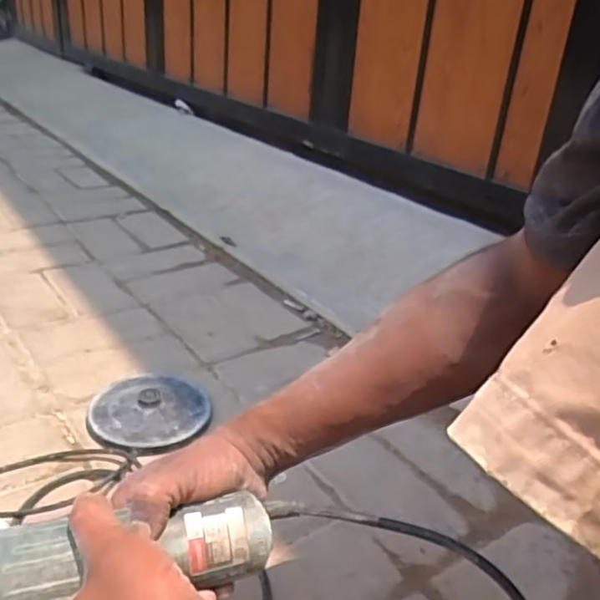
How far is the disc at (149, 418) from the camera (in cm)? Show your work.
Endpoints: (87, 411), (212, 411)
True span ~ 15.7 cm
Span in pixels = 212 - 87 = 125 px
Focal length ~ 600 px
Depth = focal length * true span / span in pixels = 600 * 15.7 / 125 = 75.4 cm
